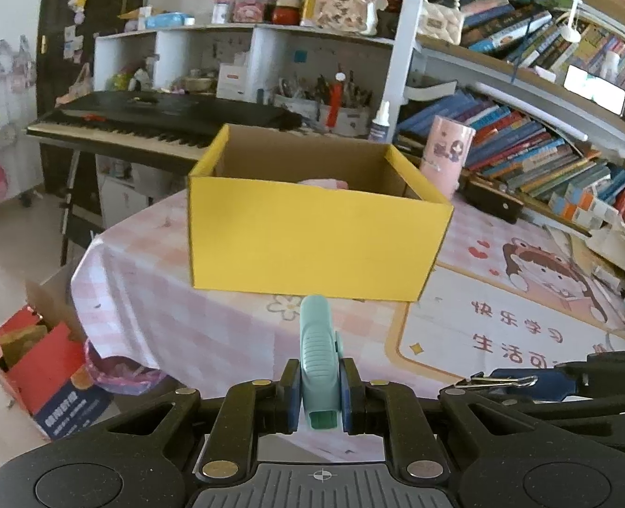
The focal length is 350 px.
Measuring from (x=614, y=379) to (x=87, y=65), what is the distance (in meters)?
2.093

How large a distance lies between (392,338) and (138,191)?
4.003 feet

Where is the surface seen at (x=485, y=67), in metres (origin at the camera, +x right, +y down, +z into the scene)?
(0.410, -0.462, 0.685)

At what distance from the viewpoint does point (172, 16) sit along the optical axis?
2.934 feet

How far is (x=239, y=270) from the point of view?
1.048 feet

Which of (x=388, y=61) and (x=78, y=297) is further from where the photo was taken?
(x=388, y=61)

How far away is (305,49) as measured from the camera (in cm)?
100.3

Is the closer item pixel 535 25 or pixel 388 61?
pixel 535 25

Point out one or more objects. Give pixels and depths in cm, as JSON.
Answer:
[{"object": "open yellow cardboard box", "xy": [313, 246], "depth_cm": 31.2}, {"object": "pink checked cloth", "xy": [168, 307], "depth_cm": 35.8}, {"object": "keyboard piano", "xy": [159, 122], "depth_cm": 78.1}]

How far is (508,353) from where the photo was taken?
31.4 cm

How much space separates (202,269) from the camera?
31.5 centimetres

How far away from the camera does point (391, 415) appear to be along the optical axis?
0.254 feet

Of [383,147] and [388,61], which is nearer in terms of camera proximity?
[383,147]

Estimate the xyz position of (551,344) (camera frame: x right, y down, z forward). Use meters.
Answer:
(0.283, 0.102, 0.333)

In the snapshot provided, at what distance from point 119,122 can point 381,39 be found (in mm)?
700

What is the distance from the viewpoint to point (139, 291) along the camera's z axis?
0.374m

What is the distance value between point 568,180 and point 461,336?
648mm

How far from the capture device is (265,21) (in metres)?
0.802
